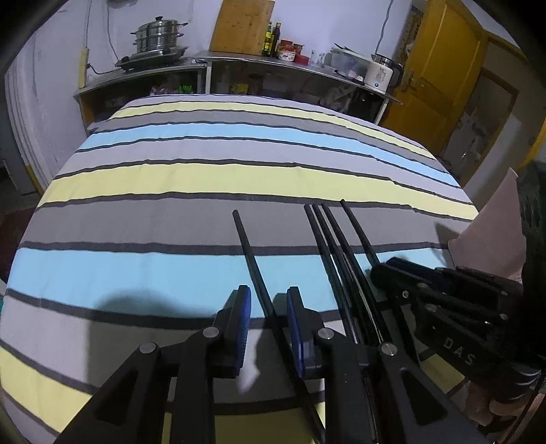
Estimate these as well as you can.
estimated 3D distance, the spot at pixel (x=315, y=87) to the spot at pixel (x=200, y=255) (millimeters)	1456
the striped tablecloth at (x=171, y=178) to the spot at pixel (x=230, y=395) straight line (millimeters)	179
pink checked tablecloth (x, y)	Can't see any pink checked tablecloth
